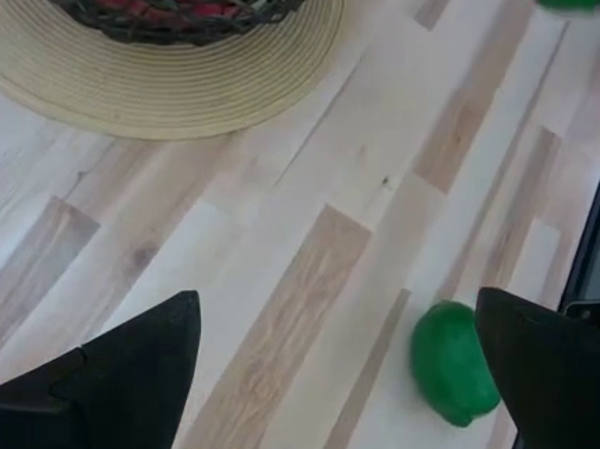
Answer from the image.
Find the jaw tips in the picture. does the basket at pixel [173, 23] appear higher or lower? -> In the picture, the basket at pixel [173, 23] appears higher than the jaw tips.
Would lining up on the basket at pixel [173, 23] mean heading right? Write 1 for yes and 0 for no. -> 0
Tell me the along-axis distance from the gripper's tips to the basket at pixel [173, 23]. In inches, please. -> Ignoring sideways offset, the basket at pixel [173, 23] is ahead of the fingertips along the tool axis by 9.4 in.
